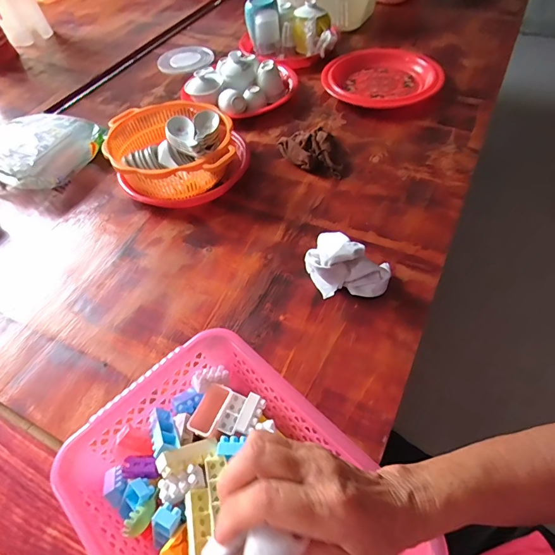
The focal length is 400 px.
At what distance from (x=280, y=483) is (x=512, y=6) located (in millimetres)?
1292

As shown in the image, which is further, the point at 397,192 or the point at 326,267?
the point at 397,192

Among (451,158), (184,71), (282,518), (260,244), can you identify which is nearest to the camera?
(282,518)

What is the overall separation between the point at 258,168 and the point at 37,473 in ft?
1.855

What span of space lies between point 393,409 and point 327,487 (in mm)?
251

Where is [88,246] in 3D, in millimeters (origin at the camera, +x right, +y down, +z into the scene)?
(-305, -51, 642)

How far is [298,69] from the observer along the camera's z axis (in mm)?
966

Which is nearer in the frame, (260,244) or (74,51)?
(260,244)

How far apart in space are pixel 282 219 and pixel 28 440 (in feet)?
1.489

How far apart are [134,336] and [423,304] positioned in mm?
395

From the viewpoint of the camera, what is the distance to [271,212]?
666 millimetres

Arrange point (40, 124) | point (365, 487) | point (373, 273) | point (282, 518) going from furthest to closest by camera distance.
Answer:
point (40, 124) → point (373, 273) → point (365, 487) → point (282, 518)

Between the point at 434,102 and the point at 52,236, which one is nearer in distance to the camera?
the point at 52,236

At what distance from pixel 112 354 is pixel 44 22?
3.816 feet

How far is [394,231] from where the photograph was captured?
2.043ft

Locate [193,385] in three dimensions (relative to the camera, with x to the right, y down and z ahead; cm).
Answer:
(-9.4, 12.1, 44.3)

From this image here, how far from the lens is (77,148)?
76.2 centimetres

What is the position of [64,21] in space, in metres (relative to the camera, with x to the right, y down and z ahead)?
(-0.656, -0.788, 1.225)

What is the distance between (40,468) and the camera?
0.440 meters

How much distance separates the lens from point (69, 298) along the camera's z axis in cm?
58.4

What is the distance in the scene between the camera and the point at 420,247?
0.595 meters

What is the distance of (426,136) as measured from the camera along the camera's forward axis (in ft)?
2.552

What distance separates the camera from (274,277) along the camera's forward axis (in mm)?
577
